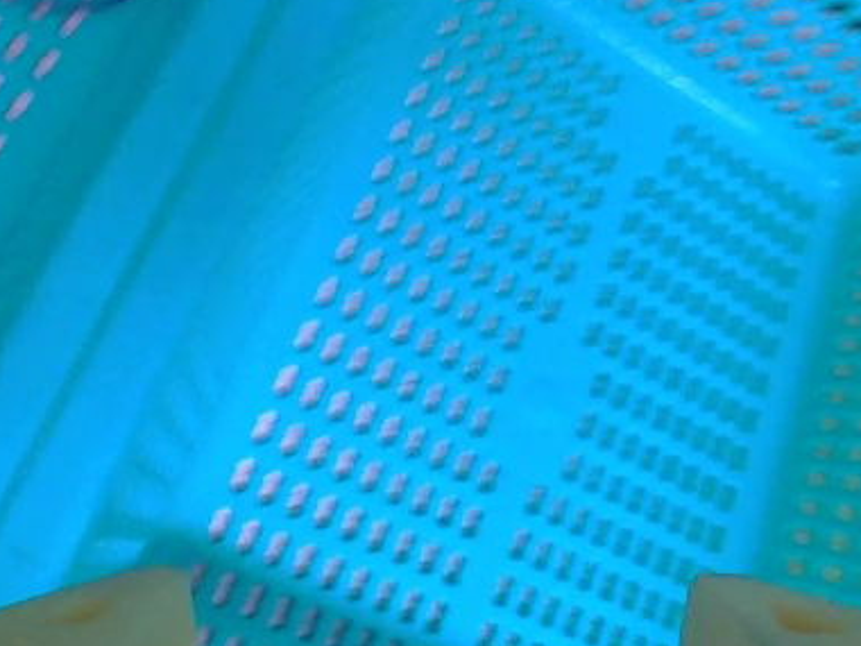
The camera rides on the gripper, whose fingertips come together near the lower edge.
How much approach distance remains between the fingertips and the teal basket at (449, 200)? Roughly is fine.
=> Around 21 centimeters.
